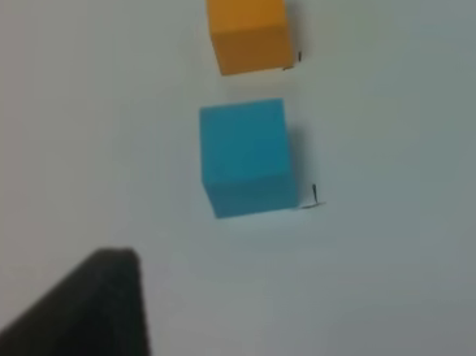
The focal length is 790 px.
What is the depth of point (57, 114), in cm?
42.5
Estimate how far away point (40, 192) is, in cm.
39.9
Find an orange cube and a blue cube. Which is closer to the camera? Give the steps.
Orange cube: at (246, 1), depth ~ 41.2 cm
Blue cube: at (249, 179), depth ~ 35.8 cm
Compare the depths: 35.8 < 41.2
Answer: blue cube
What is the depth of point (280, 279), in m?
0.37
